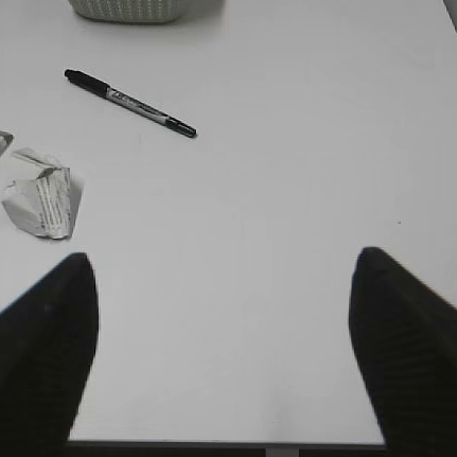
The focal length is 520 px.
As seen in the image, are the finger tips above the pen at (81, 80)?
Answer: no
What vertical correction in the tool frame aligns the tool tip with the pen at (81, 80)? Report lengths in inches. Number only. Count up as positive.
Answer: -1.5
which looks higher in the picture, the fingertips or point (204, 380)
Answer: the fingertips
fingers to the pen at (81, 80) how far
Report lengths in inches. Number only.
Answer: 15.6
